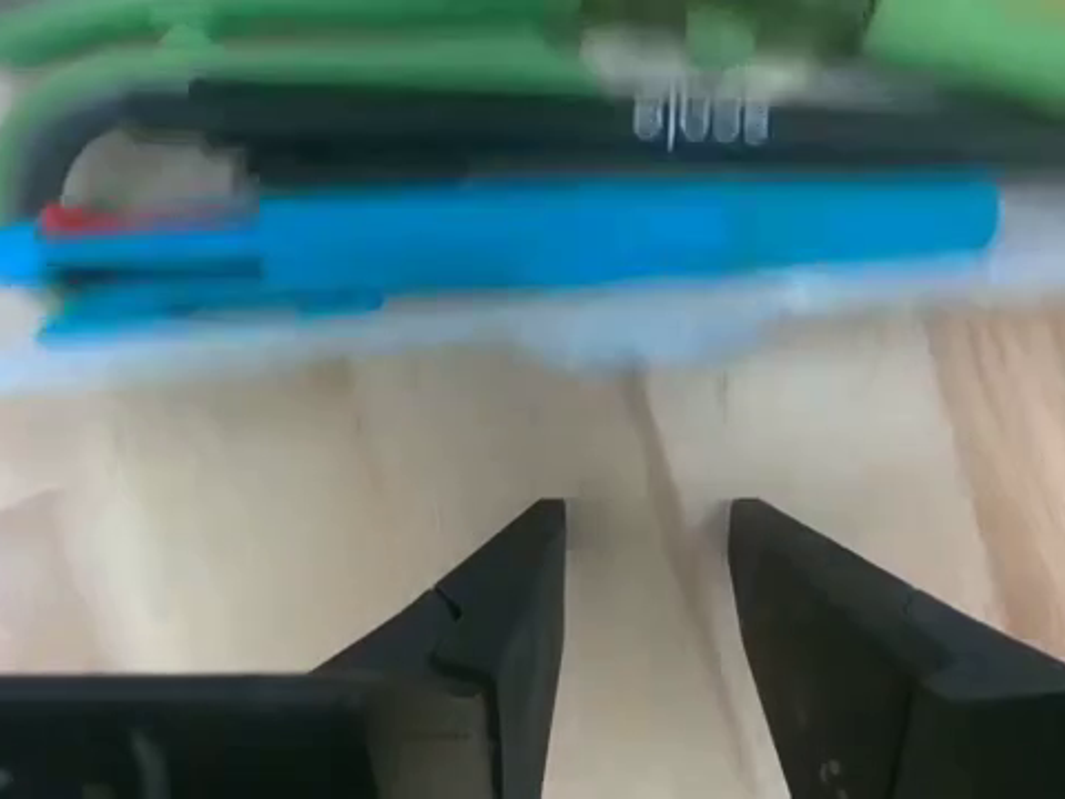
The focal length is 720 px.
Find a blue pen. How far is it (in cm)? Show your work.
Pixel: (345, 247)
Endpoints: (484, 183), (491, 290)
Size in pixels = sqrt((491 - 484)**2 + (290 - 183)**2) = 107 px
Actual size ~ 1.5 cm
Distance from the camera = focal length * actual size / size in pixels = 720 * 1.5 / 107 = 10.1 cm
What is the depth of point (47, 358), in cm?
11.5
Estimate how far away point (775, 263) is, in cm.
10.6
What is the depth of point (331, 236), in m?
0.101
